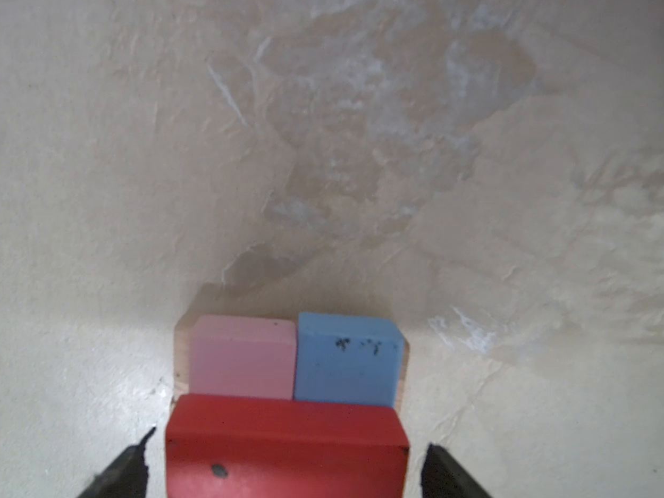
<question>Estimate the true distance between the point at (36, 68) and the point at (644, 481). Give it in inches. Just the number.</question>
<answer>10.2</answer>
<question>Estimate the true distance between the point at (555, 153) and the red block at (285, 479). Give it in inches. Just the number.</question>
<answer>4.8</answer>
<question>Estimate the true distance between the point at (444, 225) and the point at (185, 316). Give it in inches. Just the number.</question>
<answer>3.6</answer>
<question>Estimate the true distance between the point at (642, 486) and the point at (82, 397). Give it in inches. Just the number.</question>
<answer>8.7</answer>
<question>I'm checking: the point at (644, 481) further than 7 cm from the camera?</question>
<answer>Yes.</answer>
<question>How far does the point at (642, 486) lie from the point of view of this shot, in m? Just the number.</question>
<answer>0.157</answer>
